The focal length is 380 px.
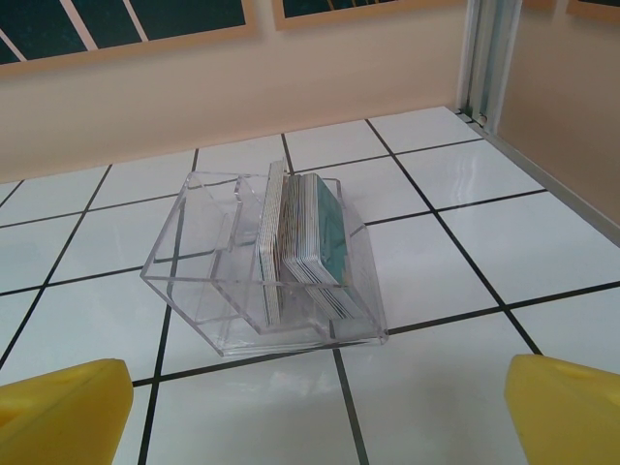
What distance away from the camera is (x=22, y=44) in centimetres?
38.7

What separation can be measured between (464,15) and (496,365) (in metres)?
0.409

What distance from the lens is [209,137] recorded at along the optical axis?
1.533ft

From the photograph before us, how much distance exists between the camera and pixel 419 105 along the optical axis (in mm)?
484

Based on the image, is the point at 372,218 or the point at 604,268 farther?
the point at 372,218

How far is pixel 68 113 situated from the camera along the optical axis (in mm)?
429

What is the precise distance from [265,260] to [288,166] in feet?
0.717

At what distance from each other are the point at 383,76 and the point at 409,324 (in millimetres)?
344

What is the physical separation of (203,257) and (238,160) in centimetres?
17.0

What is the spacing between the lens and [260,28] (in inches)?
16.23

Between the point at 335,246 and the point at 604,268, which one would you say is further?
the point at 604,268

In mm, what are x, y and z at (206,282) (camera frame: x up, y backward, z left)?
(-22, -184, 49)

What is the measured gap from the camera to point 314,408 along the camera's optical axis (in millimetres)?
185

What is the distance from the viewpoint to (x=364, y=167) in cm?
36.3

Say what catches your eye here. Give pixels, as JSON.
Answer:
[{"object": "clear plastic box", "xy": [195, 281]}]

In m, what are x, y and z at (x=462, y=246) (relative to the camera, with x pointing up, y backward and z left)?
(-0.007, -0.263, -0.105)

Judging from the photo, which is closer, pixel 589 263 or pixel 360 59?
pixel 589 263

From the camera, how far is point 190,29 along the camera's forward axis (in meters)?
0.402
